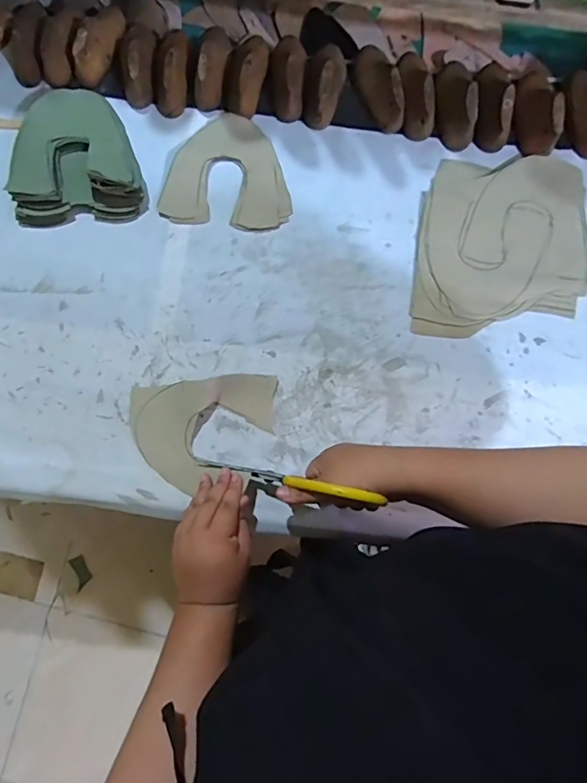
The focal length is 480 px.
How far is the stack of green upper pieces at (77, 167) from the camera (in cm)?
64.7
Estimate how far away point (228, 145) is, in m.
0.651
